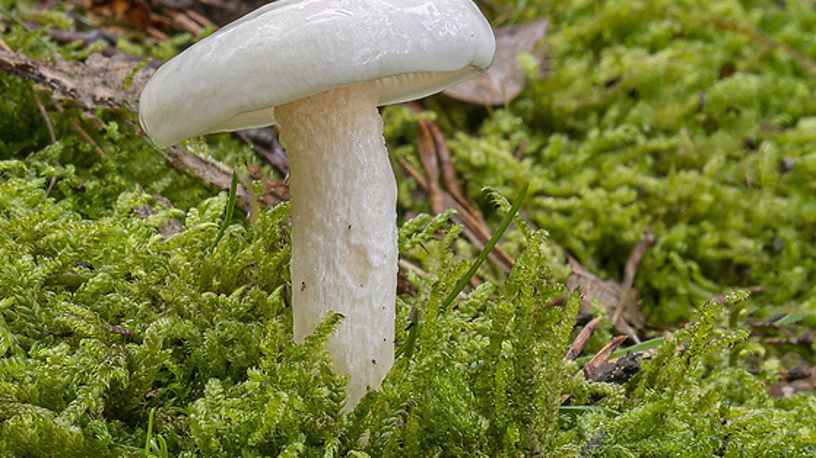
Along the camera's viewing axis, the mushroom stem at column 342, row 229 is 18.3 cm out.
To grasp the mushroom stem at column 342, row 229, the gripper must open about 1.7 cm.
Measured from the camera, the mushroom cap at column 320, row 57 is 15.9 cm away.
